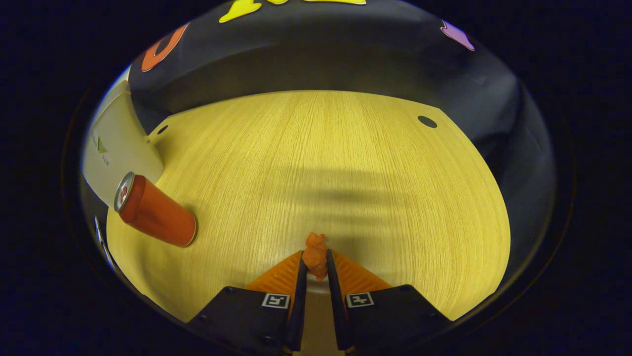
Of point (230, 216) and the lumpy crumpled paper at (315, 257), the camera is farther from point (230, 216).
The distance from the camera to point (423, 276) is 12 centimeters.
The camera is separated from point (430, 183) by 19 centimeters.
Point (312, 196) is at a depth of 19 centimeters.
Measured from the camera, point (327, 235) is 16 centimeters away.
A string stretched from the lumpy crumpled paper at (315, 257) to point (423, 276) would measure 13 centimeters.
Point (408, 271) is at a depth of 12 centimeters.
